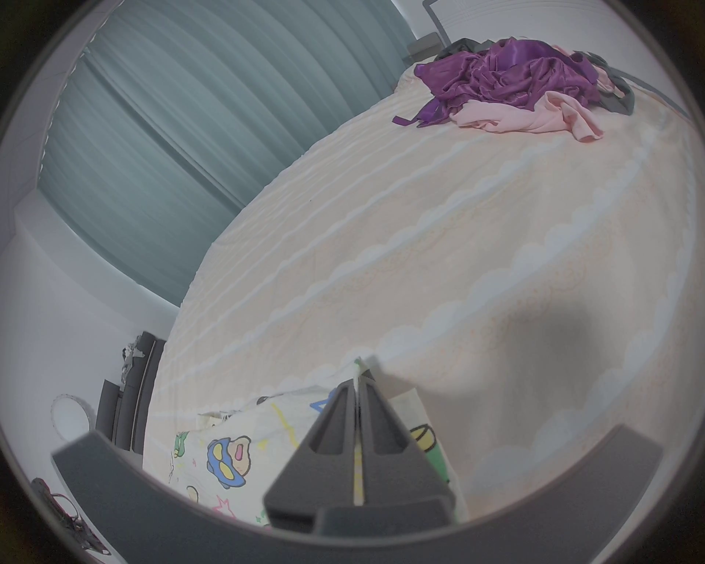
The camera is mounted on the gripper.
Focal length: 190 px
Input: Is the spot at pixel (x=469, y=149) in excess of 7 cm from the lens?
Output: yes
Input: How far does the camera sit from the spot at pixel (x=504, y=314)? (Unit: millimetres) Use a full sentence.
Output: Seen from the camera, the spot at pixel (x=504, y=314) lies at a depth of 79 mm.
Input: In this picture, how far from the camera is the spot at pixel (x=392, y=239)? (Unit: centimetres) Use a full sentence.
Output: Along the camera's viewing axis, the spot at pixel (x=392, y=239) is 15.2 cm out.
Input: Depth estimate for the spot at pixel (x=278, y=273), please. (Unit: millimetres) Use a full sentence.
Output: Measured from the camera, the spot at pixel (x=278, y=273) is 238 mm away.
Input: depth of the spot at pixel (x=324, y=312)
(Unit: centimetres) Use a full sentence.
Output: Seen from the camera, the spot at pixel (x=324, y=312) lies at a depth of 15.1 cm.
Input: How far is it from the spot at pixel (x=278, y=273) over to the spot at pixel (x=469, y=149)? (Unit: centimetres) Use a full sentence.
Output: The distance of the spot at pixel (x=278, y=273) from the spot at pixel (x=469, y=149) is about 27.1 cm.
